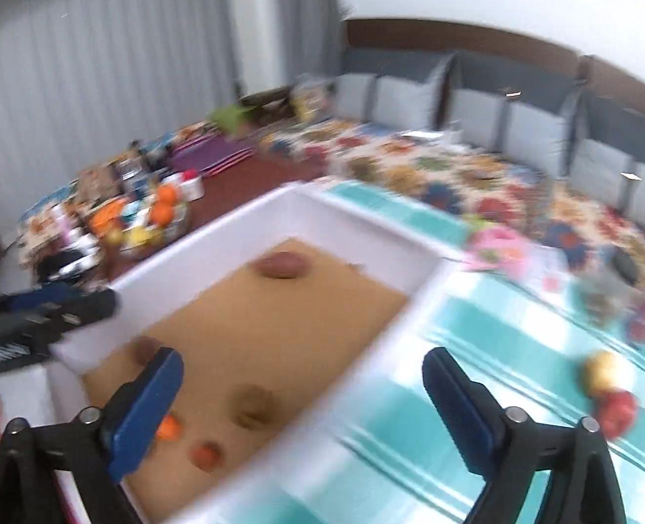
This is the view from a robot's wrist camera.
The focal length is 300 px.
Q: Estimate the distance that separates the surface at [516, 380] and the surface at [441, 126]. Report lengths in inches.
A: My estimate is 47.1 inches.
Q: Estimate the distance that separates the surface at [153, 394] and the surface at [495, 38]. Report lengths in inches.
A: My estimate is 61.9 inches.
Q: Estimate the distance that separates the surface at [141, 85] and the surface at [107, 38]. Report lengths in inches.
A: My estimate is 24.1 inches.
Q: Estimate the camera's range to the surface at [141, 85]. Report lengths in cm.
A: Depth: 204.3 centimetres.
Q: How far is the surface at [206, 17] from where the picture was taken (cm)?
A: I'd say 207.3 centimetres.
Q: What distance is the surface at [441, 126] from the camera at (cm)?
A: The camera is 119.3 centimetres from the surface at [441, 126].
